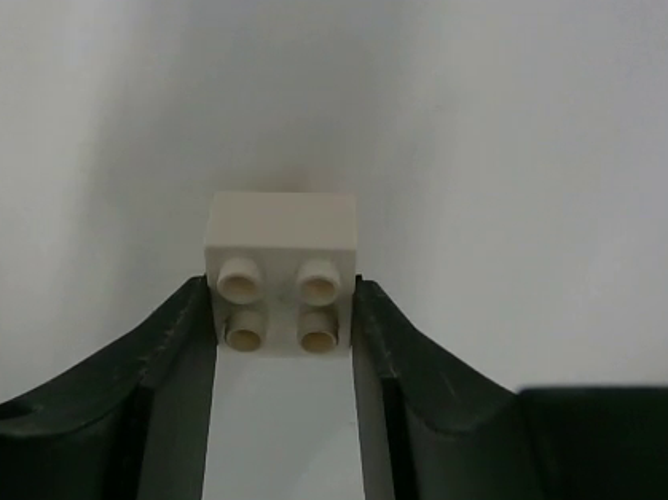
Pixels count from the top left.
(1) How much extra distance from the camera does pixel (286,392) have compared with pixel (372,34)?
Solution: About 7.2 cm.
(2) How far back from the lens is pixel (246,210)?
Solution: About 13.6 cm.
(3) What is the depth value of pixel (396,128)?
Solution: About 15.3 cm.
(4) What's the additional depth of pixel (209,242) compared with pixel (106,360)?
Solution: About 3.4 cm.
